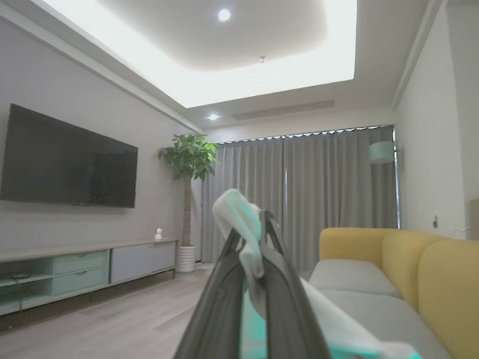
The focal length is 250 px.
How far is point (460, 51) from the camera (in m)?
1.449
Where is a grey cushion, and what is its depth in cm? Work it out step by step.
Location: (340, 274)
Endpoints: (312, 272), (388, 280)
Apparent size = sqrt((388 - 312)^2 + (280 - 272)^2) = 76 px
True size: about 51.8 cm
Distance = focal length * true size / apparent size = 250 * 51.8 / 76 = 170.4 cm
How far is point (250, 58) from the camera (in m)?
2.651
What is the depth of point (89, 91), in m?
2.375
